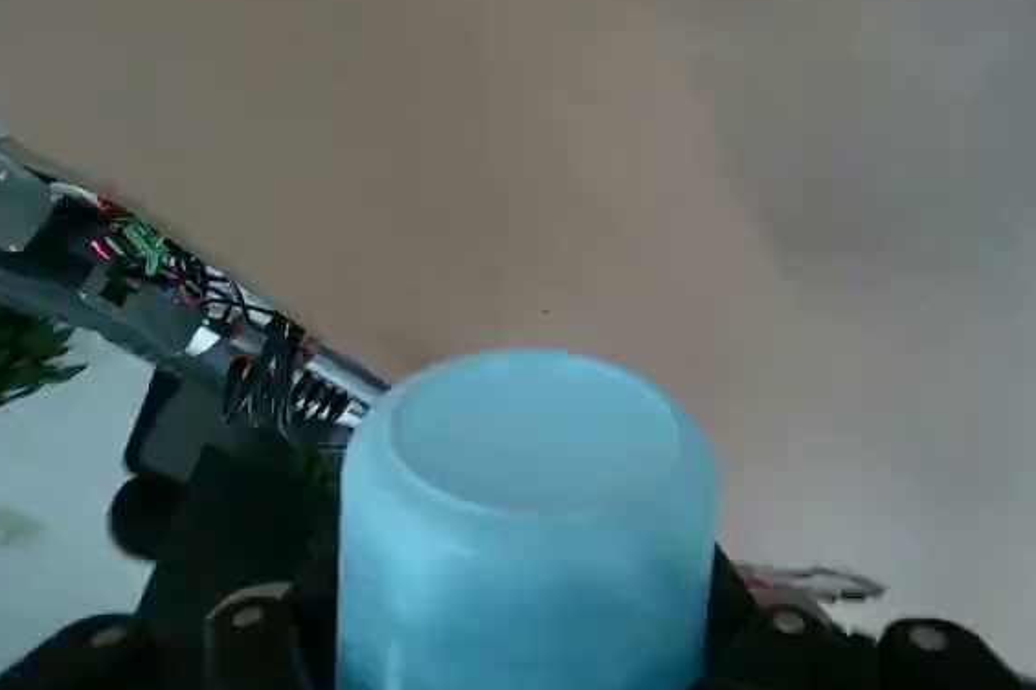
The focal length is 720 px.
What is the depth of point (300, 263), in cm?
45.4
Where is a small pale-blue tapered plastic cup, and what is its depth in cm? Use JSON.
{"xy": [528, 516], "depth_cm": 9.2}
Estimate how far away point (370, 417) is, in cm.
10.9
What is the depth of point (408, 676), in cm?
9.7
